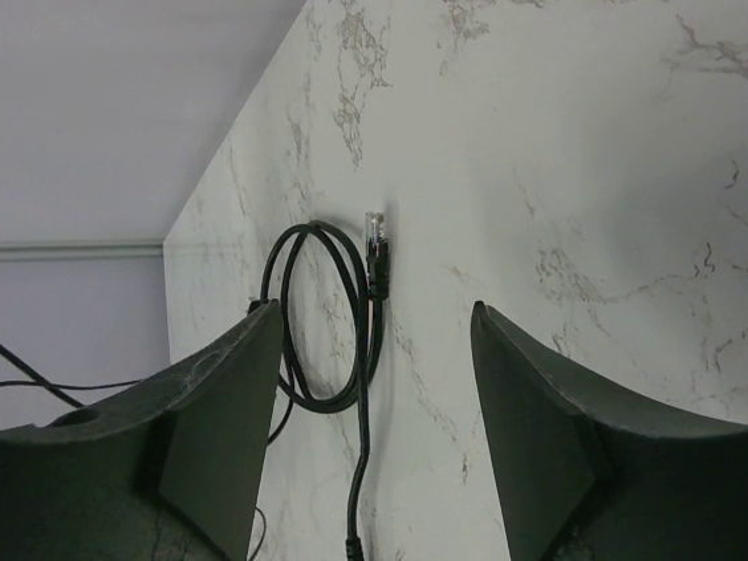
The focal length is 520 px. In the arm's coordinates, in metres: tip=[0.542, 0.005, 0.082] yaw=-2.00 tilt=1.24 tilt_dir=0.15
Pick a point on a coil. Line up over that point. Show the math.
Coil: pixel (321, 322)
Spot straight below the gripper: (541, 305)
Error right in the picture: about -0.191 m
Error up in the picture: about -0.022 m
Picture right, in the arm's axes = (cos(yaw), sin(yaw)) = (cos(-2.00), sin(-2.00)) = (-0.416, -0.909)
Picture up, in the arm's axes = (-sin(yaw), cos(yaw)) = (0.909, -0.416)
Move = error right * picture right + error up * picture up = -0.191 * (-0.416, -0.909) + (-0.022) * (0.909, -0.416) = (0.059, 0.183) m
Goal = tip + move = (0.542, 0.005) + (0.059, 0.183) = (0.601, 0.188) m
Length of the move = sqrt(0.059^2 + 0.183^2) = 0.192 m
Lined up before the move (within 0.02 m)? 0.192 >= 0.02, so no
